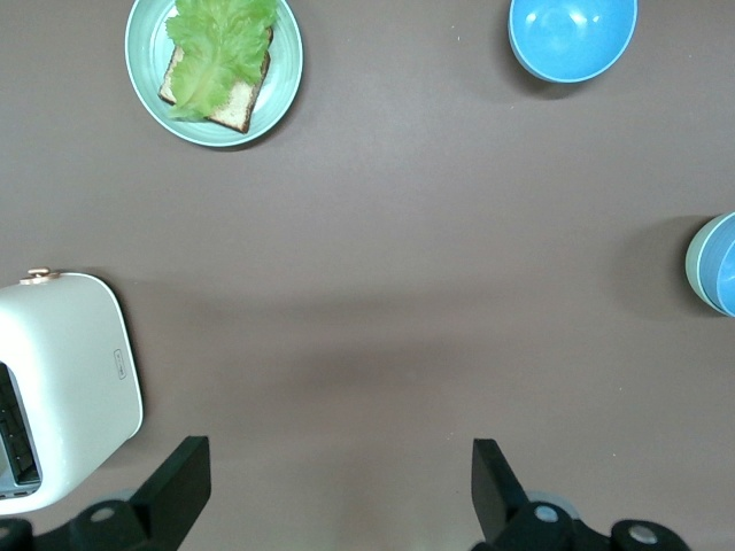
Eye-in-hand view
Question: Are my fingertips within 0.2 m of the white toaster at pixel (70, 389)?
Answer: No.

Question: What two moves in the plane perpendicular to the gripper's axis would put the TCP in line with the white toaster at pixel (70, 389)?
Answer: Left 0.295 m; down 0.073 m.

